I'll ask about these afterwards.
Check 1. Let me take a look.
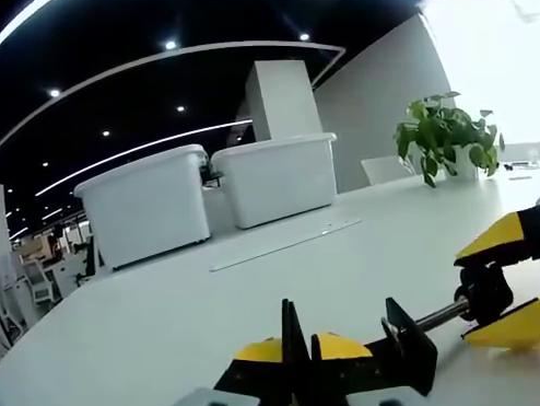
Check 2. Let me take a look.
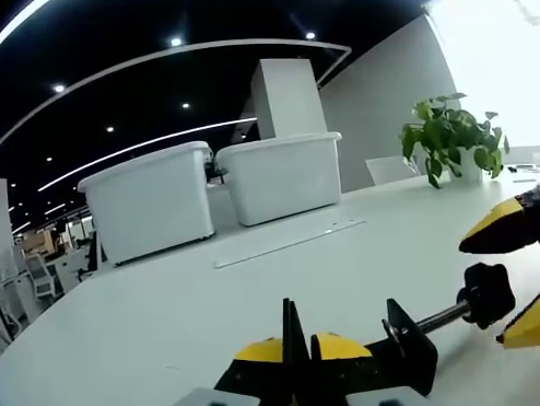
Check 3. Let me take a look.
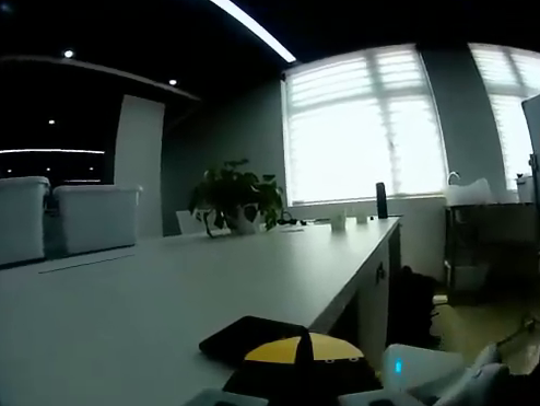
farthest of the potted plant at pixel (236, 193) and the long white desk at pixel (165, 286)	potted plant
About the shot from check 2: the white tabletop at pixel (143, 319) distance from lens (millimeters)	217
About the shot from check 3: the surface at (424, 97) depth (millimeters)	1795
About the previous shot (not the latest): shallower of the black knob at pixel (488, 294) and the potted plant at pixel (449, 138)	black knob
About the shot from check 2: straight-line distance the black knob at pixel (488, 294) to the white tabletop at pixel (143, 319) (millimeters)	310
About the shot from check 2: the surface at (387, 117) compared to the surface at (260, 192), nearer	surface at (260, 192)
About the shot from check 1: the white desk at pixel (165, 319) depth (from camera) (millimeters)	217
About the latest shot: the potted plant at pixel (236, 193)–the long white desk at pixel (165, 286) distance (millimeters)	694
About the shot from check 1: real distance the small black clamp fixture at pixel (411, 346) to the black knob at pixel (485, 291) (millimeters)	54
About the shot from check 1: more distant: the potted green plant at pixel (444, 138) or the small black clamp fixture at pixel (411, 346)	potted green plant
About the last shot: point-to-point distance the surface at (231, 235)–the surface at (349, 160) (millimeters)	1724
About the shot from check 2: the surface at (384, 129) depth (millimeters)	2785
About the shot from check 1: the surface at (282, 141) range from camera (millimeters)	677
